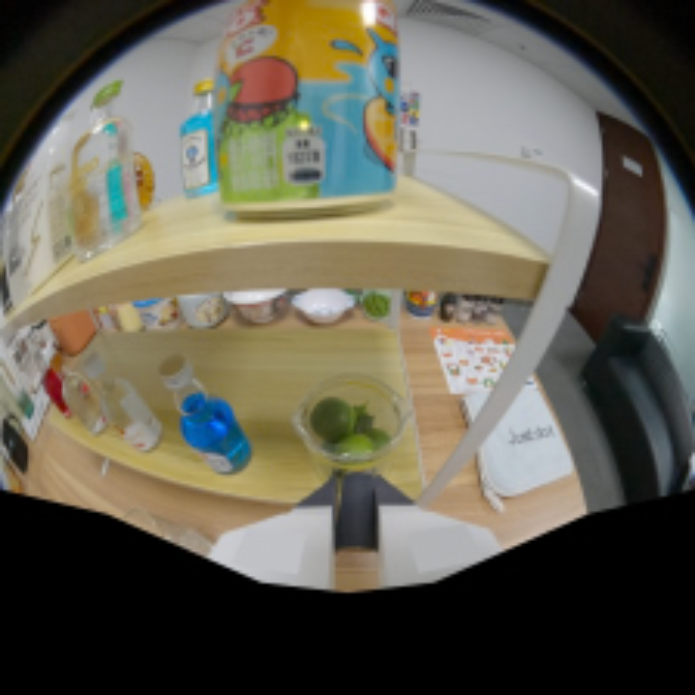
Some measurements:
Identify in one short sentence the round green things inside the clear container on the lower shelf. They are green citrus fruits that look like limes.
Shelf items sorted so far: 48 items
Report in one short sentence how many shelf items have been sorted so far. So far, 48 items have been sorted.
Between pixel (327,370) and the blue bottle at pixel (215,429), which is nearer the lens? The blue bottle at pixel (215,429)
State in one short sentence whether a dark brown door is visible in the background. Yes, a dark brown door is visible in the background.
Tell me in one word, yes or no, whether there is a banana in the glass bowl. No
